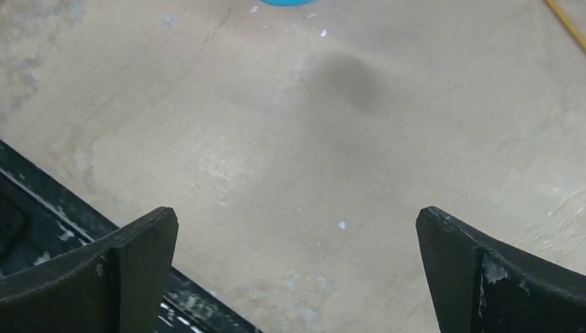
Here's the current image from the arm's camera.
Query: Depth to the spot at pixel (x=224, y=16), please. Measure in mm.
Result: 381 mm
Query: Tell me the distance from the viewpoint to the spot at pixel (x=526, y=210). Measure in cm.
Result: 28.2 cm
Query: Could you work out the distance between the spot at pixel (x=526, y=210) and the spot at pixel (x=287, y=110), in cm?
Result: 19.4 cm
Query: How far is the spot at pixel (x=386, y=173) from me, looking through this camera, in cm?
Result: 31.0 cm
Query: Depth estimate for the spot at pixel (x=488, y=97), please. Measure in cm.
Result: 30.9 cm
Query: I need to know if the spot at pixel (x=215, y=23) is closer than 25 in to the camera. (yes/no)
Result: Yes
